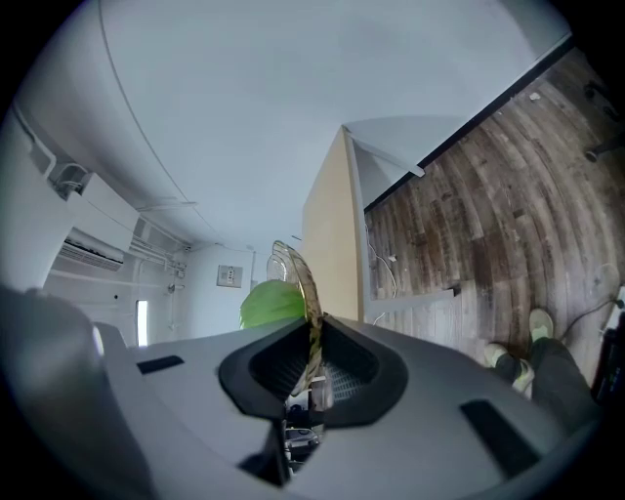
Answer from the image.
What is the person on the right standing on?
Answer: The person is standing on a wood-look plank floor.
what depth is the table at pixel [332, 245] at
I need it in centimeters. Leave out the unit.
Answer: 73.0
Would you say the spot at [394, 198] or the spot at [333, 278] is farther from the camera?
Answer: spot at [394, 198]
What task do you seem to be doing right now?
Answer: I seem to be handling or reaching for something by a light wooden surface, near a green object, though the exact task isn't clear.
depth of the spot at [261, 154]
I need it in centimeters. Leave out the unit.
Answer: 95.8
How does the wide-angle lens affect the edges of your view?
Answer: Curved distortion with dark corners
